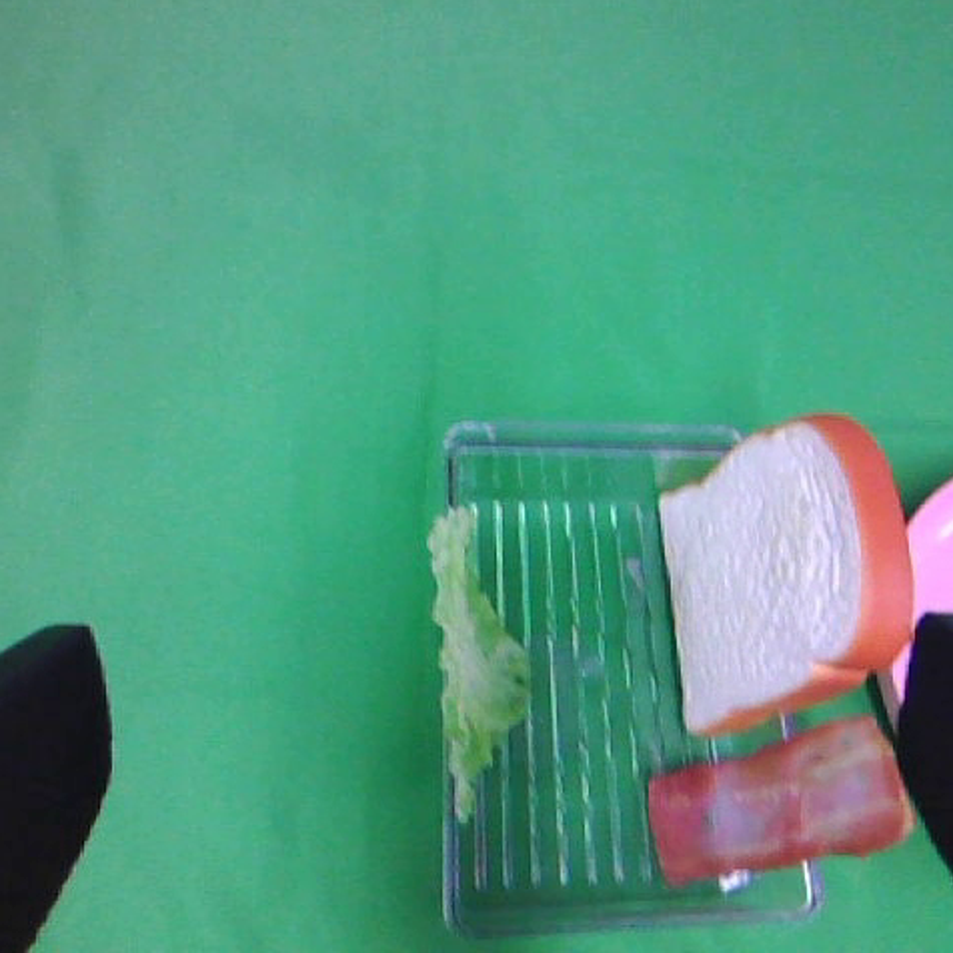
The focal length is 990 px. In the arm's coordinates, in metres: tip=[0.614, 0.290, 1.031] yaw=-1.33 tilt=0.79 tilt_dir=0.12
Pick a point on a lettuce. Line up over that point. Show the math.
Lettuce: pixel (483, 661)
Going straight down, the gripper lands at: (391, 817)
Error right in the image ≈ 0.036 m
Error up in the image ≈ 0.061 m
Image right, in the arm's axes = (cos(yaw), sin(yaw)) = (cos(-1.33), sin(-1.33)) = (0.238, -0.971)
Image up, in the arm's axes = (-sin(yaw), cos(yaw)) = (0.971, 0.238)
Move = error right · image right + error up · image up = 0.036 · (0.238, -0.971) + 0.061 · (0.971, 0.238) = (0.068, -0.020) m
Goal = tip + move = (0.614, 0.290) + (0.068, -0.020) = (0.682, 0.270) m
Distance to move = √(0.068² + (-0.020)²) = 0.071 m
Lined up already (within 0.02 m)? 0.071 ≥ 0.02, so no
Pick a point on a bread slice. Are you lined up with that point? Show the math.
Bread slice: pixel (785, 547)
Going straight down, the gripper lands at: (391, 817)
Error right in the image ≈ 0.133 m
Error up in the image ≈ 0.088 m
Image right, in the arm's axes = (cos(yaw), sin(yaw)) = (cos(-1.33), sin(-1.33)) = (0.238, -0.971)
Image up, in the arm's axes = (-sin(yaw), cos(yaw)) = (0.971, 0.238)
Move = error right · image right + error up · image up = 0.133 · (0.238, -0.971) + 0.088 · (0.971, 0.238) = (0.117, -0.108) m
Goal = tip + move = (0.614, 0.290) + (0.117, -0.108) = (0.731, 0.182) m
Distance to move = √(0.117² + (-0.108)²) = 0.159 m
Lined up (within 0.02 m)? 0.159 ≥ 0.02, so no
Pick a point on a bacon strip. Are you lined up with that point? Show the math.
Bacon strip: pixel (817, 793)
Going straight down, the gripper lands at: (391, 817)
Error right in the image ≈ 0.148 m
Error up in the image ≈ 0.007 m
Image right, in the arm's axes = (cos(yaw), sin(yaw)) = (cos(-1.33), sin(-1.33)) = (0.238, -0.971)
Image up, in the arm's axes = (-sin(yaw), cos(yaw)) = (0.971, 0.238)
Move = error right · image right + error up · image up = 0.148 · (0.238, -0.971) + 0.007 · (0.971, 0.238) = (0.042, -0.142) m
Goal = tip + move = (0.614, 0.290) + (0.042, -0.142) = (0.656, 0.148) m
Distance to move = √(0.042² + (-0.142)²) = 0.148 m
Lined up (within 0.02 m)? 0.148 ≥ 0.02, so no
